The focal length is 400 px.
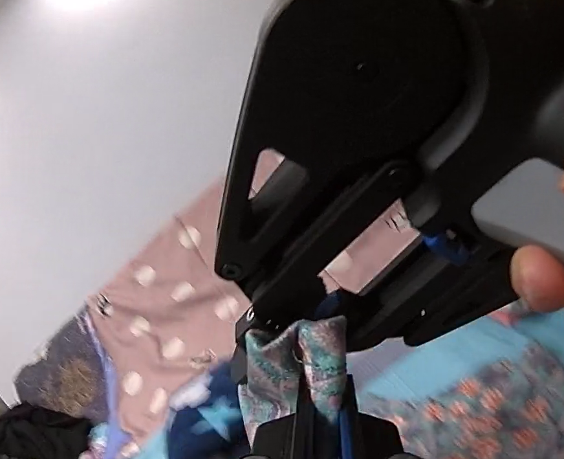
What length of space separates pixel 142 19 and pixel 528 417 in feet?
5.346

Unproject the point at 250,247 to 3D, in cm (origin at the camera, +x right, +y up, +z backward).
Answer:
(-0.9, -0.5, -11.2)

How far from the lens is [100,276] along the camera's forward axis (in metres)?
1.346

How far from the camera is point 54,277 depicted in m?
1.354

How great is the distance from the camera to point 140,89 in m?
1.338

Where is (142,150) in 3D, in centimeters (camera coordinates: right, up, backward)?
(-50.0, 29.1, -135.0)

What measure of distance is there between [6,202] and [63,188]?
30.5 centimetres

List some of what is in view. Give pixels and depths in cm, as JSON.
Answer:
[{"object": "floral garment", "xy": [319, 358], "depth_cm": 10.4}]

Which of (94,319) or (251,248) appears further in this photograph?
(94,319)

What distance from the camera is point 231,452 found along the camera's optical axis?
0.360 metres

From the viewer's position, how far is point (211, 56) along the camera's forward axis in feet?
4.418

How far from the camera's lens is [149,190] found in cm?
135.4

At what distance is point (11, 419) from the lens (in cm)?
99.5

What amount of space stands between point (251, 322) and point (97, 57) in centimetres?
156.0

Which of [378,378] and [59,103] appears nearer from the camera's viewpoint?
[378,378]

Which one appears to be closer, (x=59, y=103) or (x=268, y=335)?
(x=268, y=335)

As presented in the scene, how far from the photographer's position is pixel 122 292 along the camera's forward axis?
1.258 m

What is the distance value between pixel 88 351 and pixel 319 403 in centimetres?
135.3
